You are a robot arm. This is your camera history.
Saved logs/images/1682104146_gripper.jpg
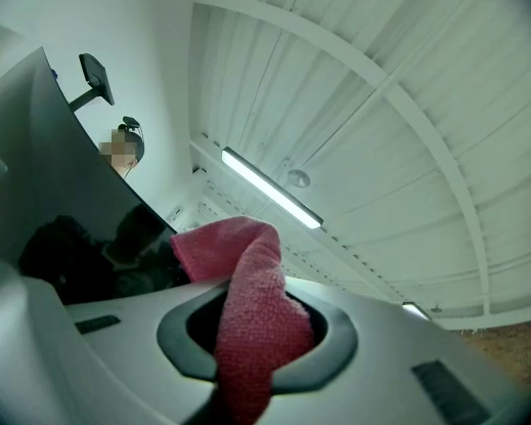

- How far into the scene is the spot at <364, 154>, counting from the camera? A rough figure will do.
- 1.07 metres or so.
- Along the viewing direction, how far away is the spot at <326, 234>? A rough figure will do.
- Estimated at 2.22 metres.
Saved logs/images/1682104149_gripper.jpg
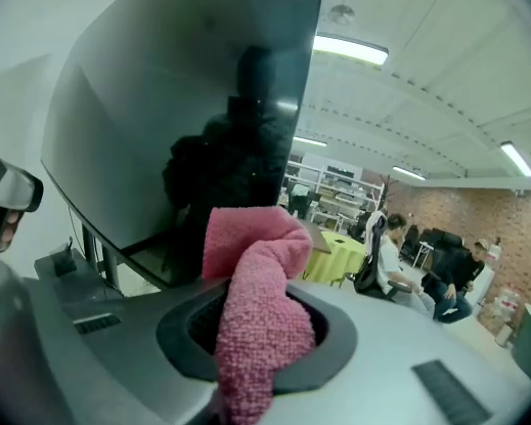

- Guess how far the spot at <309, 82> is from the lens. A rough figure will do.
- Its depth is about 2.00 metres.
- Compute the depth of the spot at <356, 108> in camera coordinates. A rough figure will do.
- It's roughly 2.28 metres from the lens.
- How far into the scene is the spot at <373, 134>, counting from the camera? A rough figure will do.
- Its depth is about 2.95 metres.
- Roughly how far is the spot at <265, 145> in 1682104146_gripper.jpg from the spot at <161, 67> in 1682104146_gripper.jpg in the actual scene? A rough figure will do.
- About 1.23 metres, straight-line.
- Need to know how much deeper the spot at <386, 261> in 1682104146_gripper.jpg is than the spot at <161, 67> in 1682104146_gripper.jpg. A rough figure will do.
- 1.14 metres, approximately.
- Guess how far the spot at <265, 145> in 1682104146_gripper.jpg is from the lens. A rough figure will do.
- It's 1.57 metres away.
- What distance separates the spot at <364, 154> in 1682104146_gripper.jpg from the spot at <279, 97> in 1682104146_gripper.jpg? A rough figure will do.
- About 0.84 metres apart.
